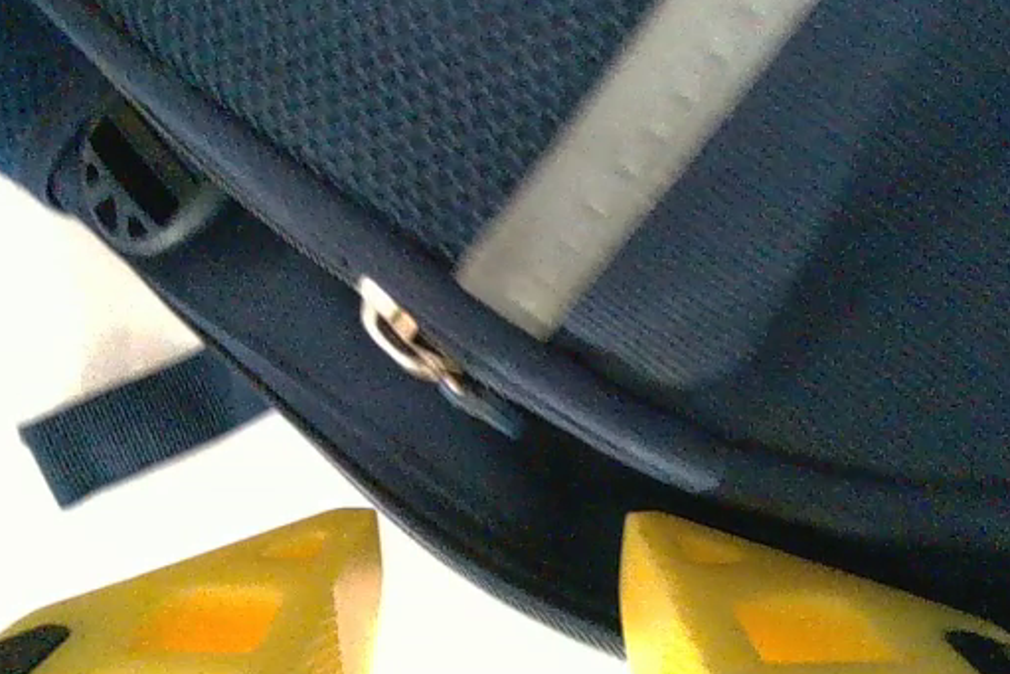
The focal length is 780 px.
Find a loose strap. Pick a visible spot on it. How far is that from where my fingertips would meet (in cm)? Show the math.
Where the fingertips would meet: at (503, 551), depth ≈ 9.4 cm
Loose strap: at (139, 427), depth ≈ 21.6 cm
Ahead = object depth - fingertip depth = 21.6 - 9.4 = 12.2 cm
Right of the fingertips ≈ -10.0 cm
Down from the fingertips ≈ 1.0 cm
Straight-line distance = √(ahead² + right² + down²) = √(12.2² + (-10.0)² + 1.0²) = 15.8 cm
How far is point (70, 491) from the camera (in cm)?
22.9
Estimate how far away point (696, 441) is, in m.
0.078
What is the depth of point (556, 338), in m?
0.080
